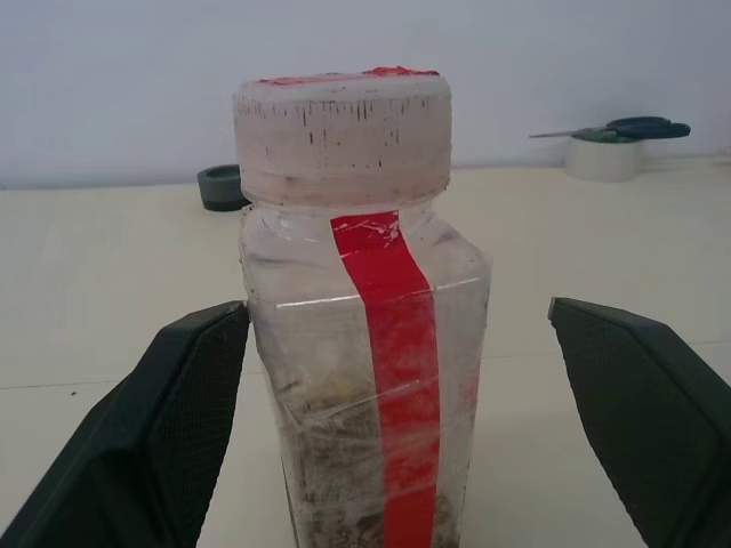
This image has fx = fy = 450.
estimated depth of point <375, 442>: 9.3 cm
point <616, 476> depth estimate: 7.7 cm
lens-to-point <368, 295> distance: 7.9 cm
